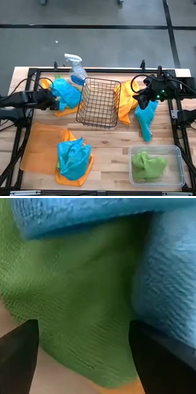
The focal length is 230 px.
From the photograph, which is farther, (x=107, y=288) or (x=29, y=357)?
(x=107, y=288)

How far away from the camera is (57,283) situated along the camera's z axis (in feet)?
0.341

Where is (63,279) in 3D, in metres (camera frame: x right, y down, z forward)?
(-0.016, -0.008, 0.104)

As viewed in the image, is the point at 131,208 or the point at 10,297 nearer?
the point at 131,208

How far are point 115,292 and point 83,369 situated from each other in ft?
0.136

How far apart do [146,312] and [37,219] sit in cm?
5.8

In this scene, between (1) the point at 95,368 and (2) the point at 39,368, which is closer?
(1) the point at 95,368

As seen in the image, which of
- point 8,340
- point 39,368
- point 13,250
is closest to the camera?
point 8,340

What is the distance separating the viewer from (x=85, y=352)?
11.1cm

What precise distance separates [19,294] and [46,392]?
0.233ft

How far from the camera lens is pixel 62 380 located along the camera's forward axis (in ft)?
0.465

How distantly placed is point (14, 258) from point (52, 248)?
18mm

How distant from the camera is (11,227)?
9.5 centimetres

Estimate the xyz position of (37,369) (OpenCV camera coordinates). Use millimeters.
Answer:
(-38, 46, 136)

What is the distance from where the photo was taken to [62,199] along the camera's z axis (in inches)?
2.87

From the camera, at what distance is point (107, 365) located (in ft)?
0.371

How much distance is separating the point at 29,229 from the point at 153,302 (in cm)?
5.6

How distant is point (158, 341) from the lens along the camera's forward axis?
0.085m

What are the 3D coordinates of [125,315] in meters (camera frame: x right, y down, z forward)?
(0.013, 0.009, 0.113)

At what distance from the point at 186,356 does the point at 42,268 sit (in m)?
0.067

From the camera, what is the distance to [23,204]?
74 millimetres

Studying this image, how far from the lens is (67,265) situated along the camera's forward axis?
0.335 ft

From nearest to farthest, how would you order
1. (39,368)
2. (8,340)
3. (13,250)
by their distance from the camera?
(8,340), (13,250), (39,368)
